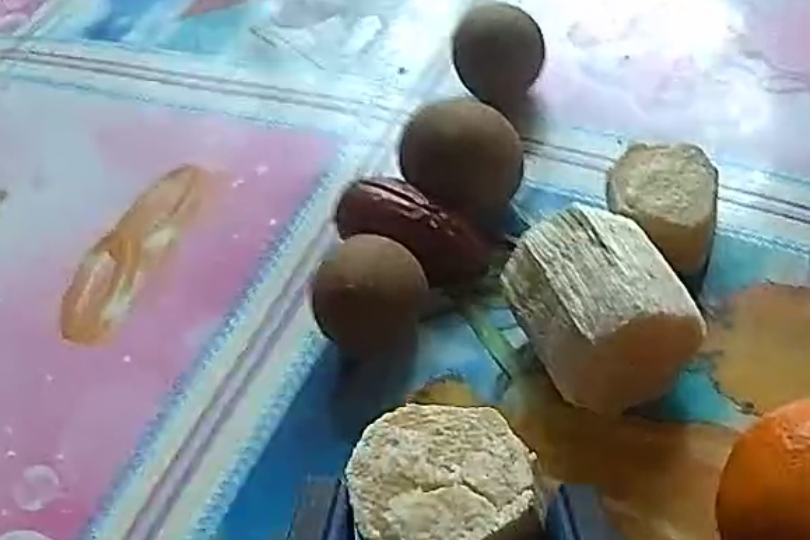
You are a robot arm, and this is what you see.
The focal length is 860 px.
### I'm about to grab the ridged cane chunk @ (600, 307). How wide is it?
a. 27 mm
b. 38 mm
a.

### Report the depth value at the ridged cane chunk @ (600, 307).
a. 235 mm
b. 405 mm
c. 136 mm
c.

### Depth check: which is nearer the camera, the smaller cut round @ (661, 182) or the pale cut chunk @ (445, 504)?
a. the smaller cut round
b. the pale cut chunk
b.

